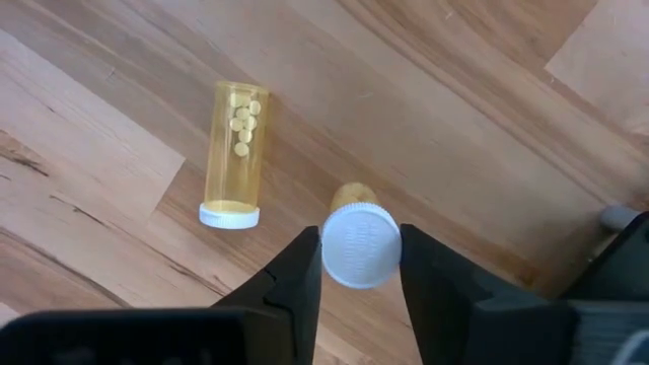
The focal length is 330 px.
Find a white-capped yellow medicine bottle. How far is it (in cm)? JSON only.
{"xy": [228, 212], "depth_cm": 14.8}
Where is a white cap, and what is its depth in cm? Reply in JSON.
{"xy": [361, 234], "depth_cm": 9.8}
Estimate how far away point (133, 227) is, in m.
0.175
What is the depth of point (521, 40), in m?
0.148
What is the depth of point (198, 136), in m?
0.164
